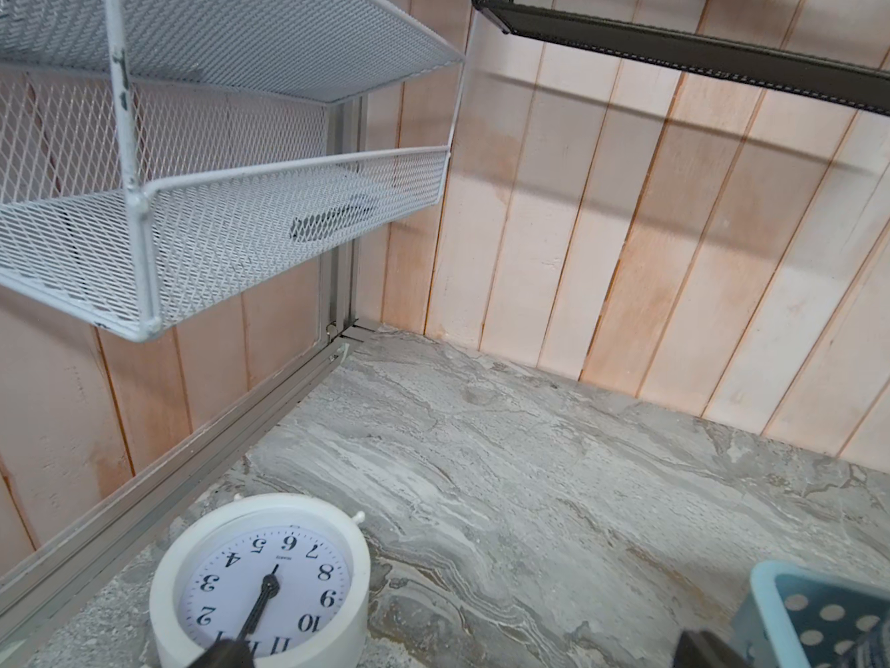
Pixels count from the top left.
Operator: Along the viewing direction, how far away is the white clock at (251, 585)? A rough figure will do.
Robot: 194 millimetres
Operator: lateral delta fingertips to the white clock at (251, 585)
A rough figure will do.
Robot: left: 93 millimetres
